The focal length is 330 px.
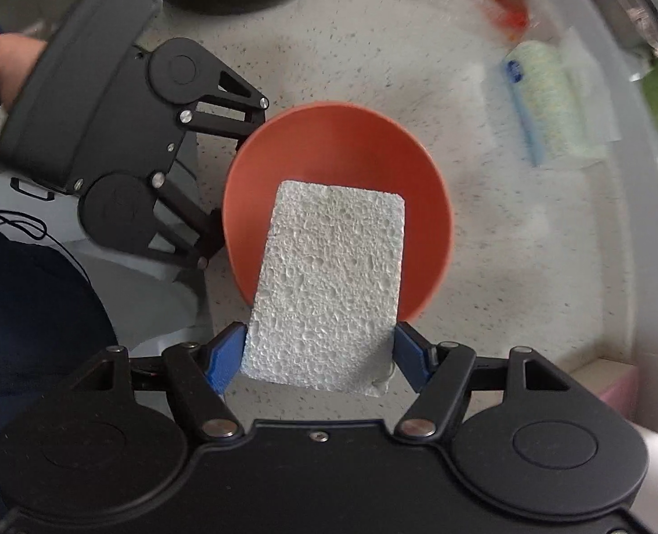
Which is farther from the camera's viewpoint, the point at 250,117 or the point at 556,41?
the point at 556,41

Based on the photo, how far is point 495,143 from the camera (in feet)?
0.958

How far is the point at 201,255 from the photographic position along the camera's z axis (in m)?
0.207

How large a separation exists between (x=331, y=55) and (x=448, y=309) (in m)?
0.262

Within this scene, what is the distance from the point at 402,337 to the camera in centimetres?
12.4

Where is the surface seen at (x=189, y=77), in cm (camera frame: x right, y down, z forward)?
(-8.0, -10.8, 15.8)

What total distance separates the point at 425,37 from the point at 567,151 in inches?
7.41

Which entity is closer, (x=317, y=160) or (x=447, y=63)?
(x=317, y=160)

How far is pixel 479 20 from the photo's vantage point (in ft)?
0.958

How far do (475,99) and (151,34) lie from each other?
35.2 centimetres

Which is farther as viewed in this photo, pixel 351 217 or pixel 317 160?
pixel 317 160

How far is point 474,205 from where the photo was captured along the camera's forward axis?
28.8 centimetres

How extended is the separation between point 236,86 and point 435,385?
0.676 feet

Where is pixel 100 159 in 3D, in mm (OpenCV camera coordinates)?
(-115, -53, 133)

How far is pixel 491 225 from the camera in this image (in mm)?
290

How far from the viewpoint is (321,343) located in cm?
13.5

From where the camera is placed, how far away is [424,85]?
11.22 inches
